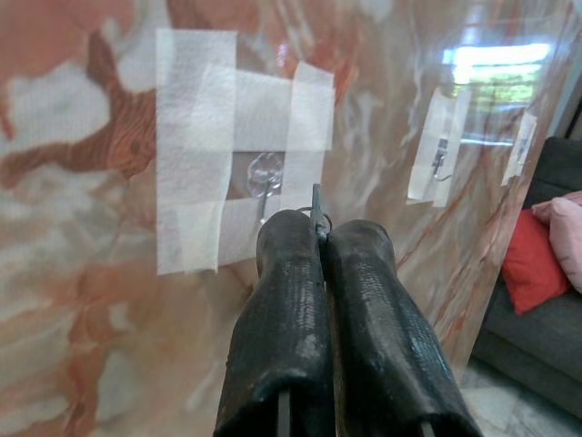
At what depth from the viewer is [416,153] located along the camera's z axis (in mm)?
292

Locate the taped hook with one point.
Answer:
(265,174)

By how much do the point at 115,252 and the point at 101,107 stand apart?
51 millimetres

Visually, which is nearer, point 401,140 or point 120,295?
point 120,295

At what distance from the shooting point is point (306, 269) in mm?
73

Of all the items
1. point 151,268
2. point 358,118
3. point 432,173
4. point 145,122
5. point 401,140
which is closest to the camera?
point 145,122

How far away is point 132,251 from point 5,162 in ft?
0.17

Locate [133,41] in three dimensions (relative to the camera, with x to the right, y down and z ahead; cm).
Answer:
(-5.1, -5.6, 11.6)

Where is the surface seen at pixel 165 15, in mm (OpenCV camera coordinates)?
(-42, -66, 120)

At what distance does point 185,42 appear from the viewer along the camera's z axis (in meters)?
0.13

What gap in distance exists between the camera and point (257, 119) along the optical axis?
162mm

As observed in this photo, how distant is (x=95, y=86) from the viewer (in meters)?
0.11

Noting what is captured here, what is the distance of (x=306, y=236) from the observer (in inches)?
3.58

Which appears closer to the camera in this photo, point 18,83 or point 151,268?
point 18,83

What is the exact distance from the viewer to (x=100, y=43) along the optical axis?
0.363 feet

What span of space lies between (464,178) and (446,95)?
0.13 meters

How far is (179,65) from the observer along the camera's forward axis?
12.9 centimetres

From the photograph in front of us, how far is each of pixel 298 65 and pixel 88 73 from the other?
0.09 meters
